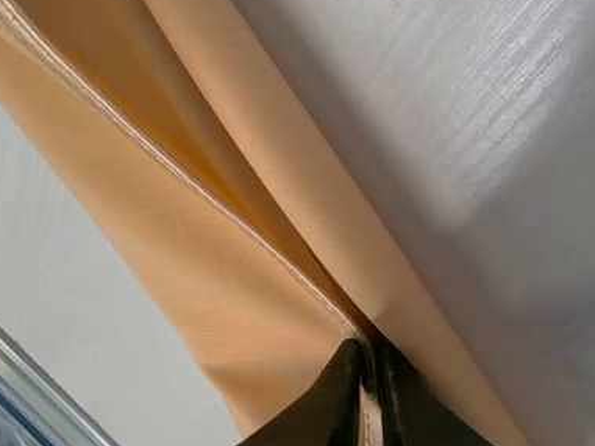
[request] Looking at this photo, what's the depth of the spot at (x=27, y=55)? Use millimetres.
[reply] 172 mm
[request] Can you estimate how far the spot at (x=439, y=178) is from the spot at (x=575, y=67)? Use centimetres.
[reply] 3.4 cm
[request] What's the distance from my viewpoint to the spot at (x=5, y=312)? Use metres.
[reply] 0.288 m
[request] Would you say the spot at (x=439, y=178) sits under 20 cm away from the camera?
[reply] yes
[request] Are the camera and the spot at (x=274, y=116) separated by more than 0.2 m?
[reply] no
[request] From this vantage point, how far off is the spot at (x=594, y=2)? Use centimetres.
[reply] 8.8 cm
